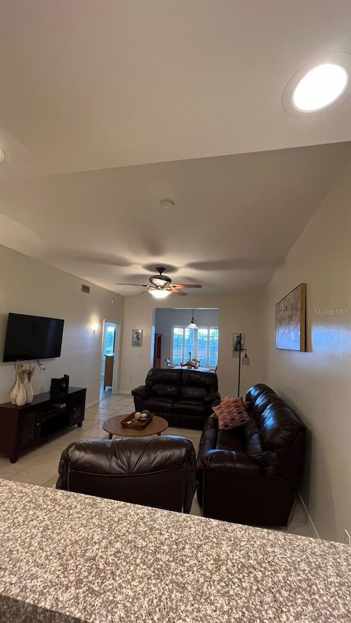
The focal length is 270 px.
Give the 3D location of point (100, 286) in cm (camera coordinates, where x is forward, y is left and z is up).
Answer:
(631, 176, 60)

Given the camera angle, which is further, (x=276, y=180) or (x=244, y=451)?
(x=244, y=451)

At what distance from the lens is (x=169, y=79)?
101 centimetres

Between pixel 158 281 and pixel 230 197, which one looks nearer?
pixel 230 197

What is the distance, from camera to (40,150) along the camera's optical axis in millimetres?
1420

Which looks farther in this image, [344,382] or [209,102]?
[344,382]

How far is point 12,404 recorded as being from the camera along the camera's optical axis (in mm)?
3572

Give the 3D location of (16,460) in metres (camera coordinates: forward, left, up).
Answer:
(3.33, 1.96, -1.85)

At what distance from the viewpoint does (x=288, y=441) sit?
2154 millimetres

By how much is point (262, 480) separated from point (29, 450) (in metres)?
3.08

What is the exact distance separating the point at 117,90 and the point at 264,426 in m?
2.70

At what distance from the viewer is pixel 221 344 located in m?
6.90

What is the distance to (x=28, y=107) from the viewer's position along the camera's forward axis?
1.18 m

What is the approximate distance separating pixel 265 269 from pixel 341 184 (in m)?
2.61

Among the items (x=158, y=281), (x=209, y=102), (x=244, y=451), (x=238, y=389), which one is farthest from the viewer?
(x=238, y=389)

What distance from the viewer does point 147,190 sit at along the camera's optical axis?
2172 millimetres

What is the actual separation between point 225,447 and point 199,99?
2.92 metres

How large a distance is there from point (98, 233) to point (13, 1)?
2.35 metres

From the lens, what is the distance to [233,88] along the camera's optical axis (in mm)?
1024

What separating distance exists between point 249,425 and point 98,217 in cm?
285

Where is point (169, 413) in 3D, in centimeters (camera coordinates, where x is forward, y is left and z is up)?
(482, 10, -182)

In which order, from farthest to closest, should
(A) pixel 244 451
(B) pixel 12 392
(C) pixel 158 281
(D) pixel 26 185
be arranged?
(C) pixel 158 281 → (B) pixel 12 392 → (A) pixel 244 451 → (D) pixel 26 185

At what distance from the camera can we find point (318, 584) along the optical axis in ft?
1.90
